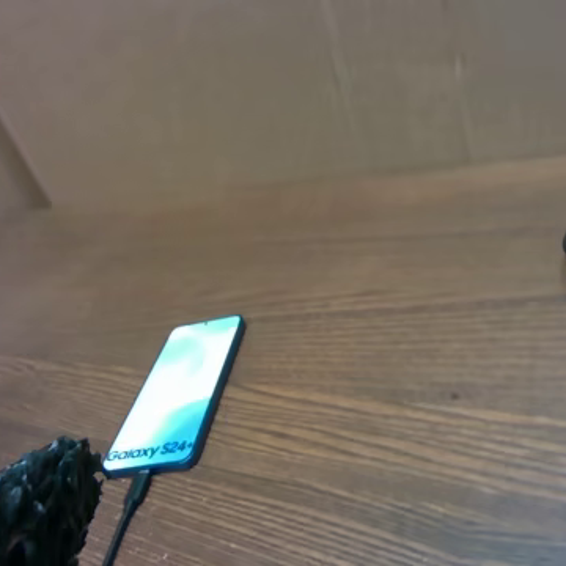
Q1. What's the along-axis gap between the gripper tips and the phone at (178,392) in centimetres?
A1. 25.9 cm

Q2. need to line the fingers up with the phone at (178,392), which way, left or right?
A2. Left

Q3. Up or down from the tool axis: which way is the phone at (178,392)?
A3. Down

